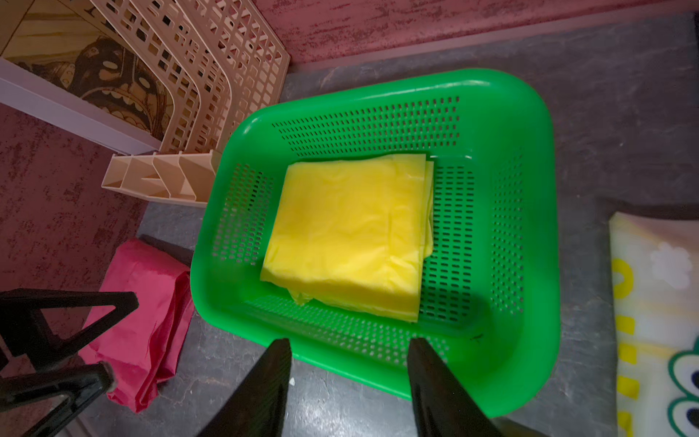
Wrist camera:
Looking at this frame, how far are the fingertips from the raincoat, in mm? No need to be exact. 222
Is the basket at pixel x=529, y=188 to the gripper's left or to its right? right
What's the forward offset of the basket from the fingertips along the tool axis, in mm? No need to be exact. 114
Give the up/down error between the gripper's forward axis and the basket, measured in the wrist camera view. Give it in mm. No need to be exact. Positive means up. 22
